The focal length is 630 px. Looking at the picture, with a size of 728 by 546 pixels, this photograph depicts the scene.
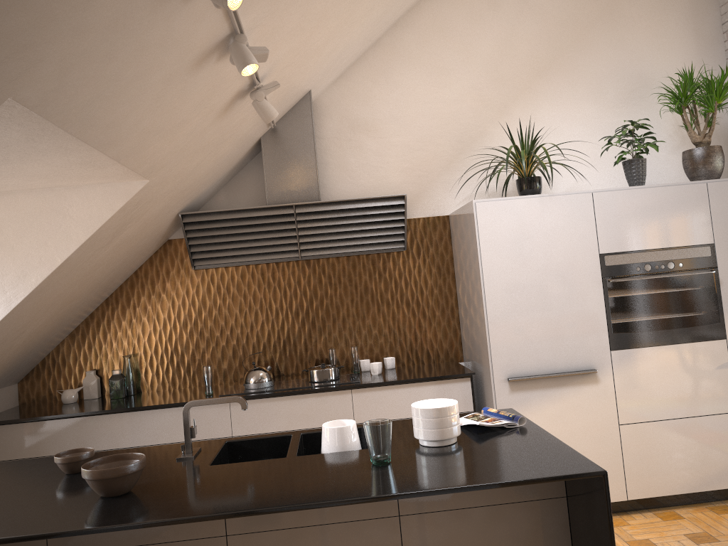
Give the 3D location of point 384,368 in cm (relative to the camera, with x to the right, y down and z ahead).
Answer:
(15, 88, 455)

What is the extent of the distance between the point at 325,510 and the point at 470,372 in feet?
6.53

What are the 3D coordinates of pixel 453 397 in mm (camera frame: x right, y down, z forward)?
(563, 957, 3977)

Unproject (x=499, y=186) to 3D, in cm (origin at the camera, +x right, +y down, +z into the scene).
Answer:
(101, -44, 470)

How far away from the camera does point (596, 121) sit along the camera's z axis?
4.77 metres

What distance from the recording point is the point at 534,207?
390 centimetres

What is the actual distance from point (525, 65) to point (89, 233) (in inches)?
130

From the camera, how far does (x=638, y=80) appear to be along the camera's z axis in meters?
4.81

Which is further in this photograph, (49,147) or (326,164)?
(326,164)

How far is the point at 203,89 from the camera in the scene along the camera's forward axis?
2.93 meters

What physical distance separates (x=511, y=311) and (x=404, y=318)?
0.97 metres

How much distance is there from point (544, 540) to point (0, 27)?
2323 mm

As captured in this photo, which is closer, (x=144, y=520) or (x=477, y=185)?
(x=144, y=520)

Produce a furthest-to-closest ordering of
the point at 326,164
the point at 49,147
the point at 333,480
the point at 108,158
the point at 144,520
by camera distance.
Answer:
the point at 326,164
the point at 108,158
the point at 49,147
the point at 333,480
the point at 144,520

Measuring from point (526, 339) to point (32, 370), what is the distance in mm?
3389

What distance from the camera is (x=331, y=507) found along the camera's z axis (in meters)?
2.19

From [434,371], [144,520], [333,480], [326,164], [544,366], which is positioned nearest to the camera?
[144,520]

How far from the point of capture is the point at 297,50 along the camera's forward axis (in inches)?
138

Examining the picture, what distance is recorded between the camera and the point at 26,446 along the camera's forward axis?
3.82 m

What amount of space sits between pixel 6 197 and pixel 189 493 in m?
2.05

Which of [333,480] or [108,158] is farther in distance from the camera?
[108,158]

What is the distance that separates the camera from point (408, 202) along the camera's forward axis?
4650 millimetres

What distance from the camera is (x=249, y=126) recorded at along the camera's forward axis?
12.9 ft
